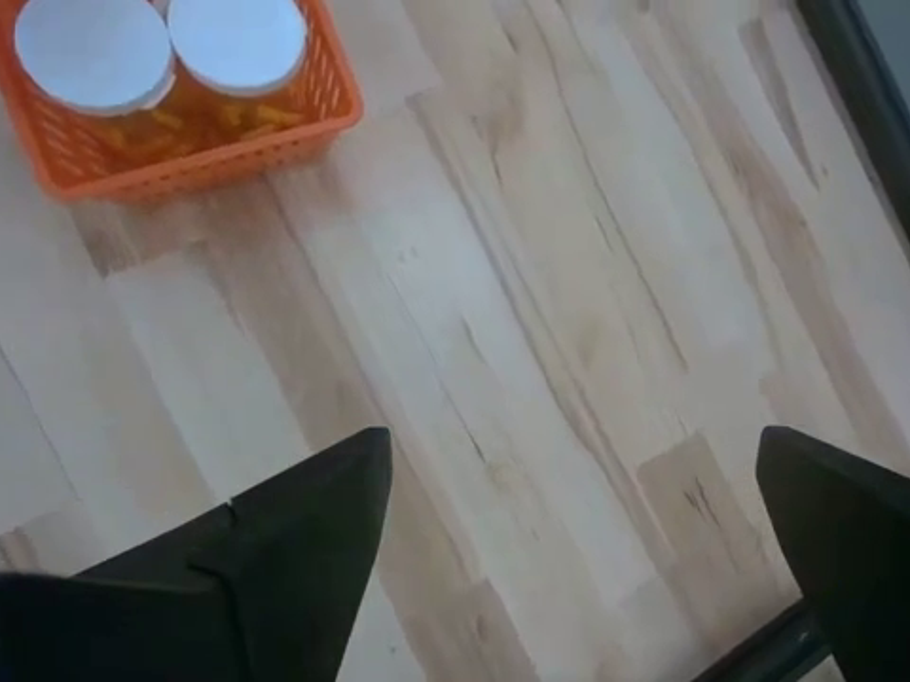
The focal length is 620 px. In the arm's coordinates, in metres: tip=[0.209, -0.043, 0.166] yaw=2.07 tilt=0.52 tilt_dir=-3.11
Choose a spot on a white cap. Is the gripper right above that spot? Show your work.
White cap: pixel (91, 44)
Where the gripper would land: (441, 421)
Gap right in the picture: about -0.128 m
Gap up in the picture: about 0.125 m
Picture right, in the arm's axes = (cos(yaw), sin(yaw)) = (cos(2.07), sin(2.07)) = (-0.479, 0.878)
Picture up, in the arm's axes = (-sin(yaw), cos(yaw)) = (-0.878, -0.479)
Move = gap right * picture right + gap up * picture up = -0.128 * (-0.479, 0.878) + 0.125 * (-0.878, -0.479) = (-0.048, -0.172) m
New position = tip + move = (0.209, -0.043) + (-0.048, -0.172) = (0.161, -0.215) m
Length of the move = sqrt((-0.048)^2 + (-0.172)^2) = 0.179 m
Lined up (within 0.02 m)? 0.179 >= 0.02, so no
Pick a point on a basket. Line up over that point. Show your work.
Basket: pixel (236, 163)
Where the gripper would land: (441, 421)
Gap right in the picture: about -0.089 m
Gap up in the picture: about 0.103 m
Picture right, in the arm's axes = (cos(yaw), sin(yaw)) = (cos(2.07), sin(2.07)) = (-0.479, 0.878)
Picture up, in the arm's axes = (-sin(yaw), cos(yaw)) = (-0.878, -0.479)
Move = gap right * picture right + gap up * picture up = -0.089 * (-0.479, 0.878) + 0.103 * (-0.878, -0.479) = (-0.048, -0.127) m
New position = tip + move = (0.209, -0.043) + (-0.048, -0.127) = (0.161, -0.170) m
Length of the move = sqrt((-0.048)^2 + (-0.127)^2) = 0.136 m
Lined up before moving (within 0.02 m)? 0.136 >= 0.02, so no
